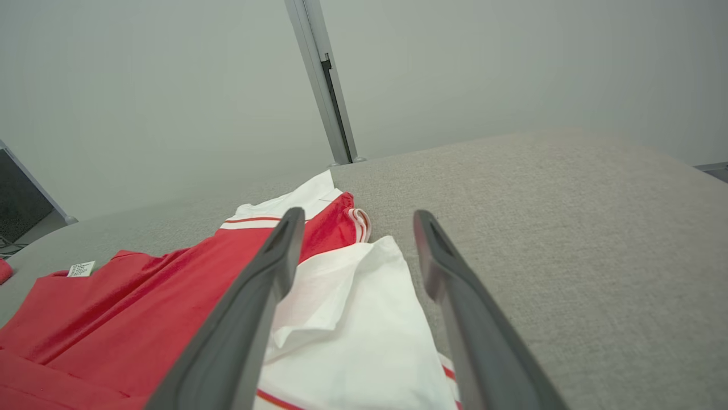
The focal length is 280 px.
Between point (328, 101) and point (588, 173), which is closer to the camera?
point (588, 173)

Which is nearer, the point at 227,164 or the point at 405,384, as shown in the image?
the point at 405,384

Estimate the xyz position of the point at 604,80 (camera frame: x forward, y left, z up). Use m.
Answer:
(0.594, -0.537, 0.268)

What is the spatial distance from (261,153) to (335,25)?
1.187 feet

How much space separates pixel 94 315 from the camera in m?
0.243

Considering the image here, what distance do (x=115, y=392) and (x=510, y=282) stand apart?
0.289 metres

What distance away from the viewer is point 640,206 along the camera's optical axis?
0.761ft

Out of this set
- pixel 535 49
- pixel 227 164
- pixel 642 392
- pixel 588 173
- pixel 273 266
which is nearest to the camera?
pixel 273 266

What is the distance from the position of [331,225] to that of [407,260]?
7.9cm

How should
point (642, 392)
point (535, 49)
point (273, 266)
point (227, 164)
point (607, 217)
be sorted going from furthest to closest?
point (227, 164) → point (535, 49) → point (607, 217) → point (642, 392) → point (273, 266)

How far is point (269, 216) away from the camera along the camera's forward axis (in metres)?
0.311

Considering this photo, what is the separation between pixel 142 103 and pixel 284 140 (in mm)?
368

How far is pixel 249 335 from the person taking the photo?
0.203 ft

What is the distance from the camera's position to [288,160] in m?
0.756

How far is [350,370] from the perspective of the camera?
0.158 m

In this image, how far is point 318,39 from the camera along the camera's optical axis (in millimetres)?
607

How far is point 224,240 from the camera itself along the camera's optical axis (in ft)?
0.964

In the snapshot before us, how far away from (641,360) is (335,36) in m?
0.673

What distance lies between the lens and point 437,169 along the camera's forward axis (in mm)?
356

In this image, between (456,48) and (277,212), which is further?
(456,48)

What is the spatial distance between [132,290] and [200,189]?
2.057 feet

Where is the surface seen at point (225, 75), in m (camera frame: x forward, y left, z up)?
(0.647, 0.322, 0.296)

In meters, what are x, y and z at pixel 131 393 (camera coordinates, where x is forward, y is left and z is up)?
(0.182, 0.160, -0.133)
